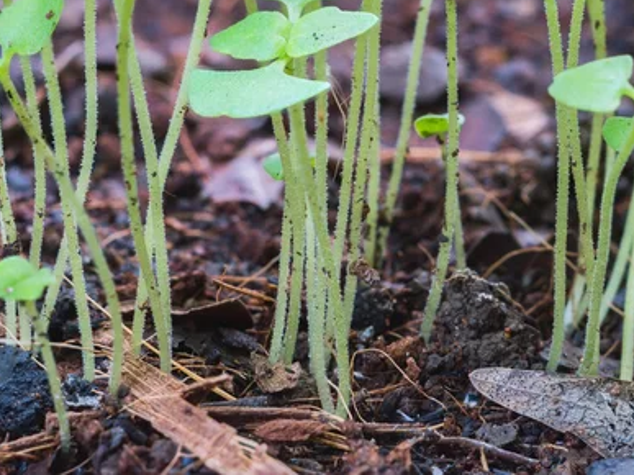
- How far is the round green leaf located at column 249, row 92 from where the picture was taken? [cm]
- About 18.0 cm.
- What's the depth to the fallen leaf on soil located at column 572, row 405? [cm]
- About 21.0 cm.
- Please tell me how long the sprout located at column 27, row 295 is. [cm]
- About 2.2 cm.
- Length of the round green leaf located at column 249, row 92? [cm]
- About 1.6 cm.
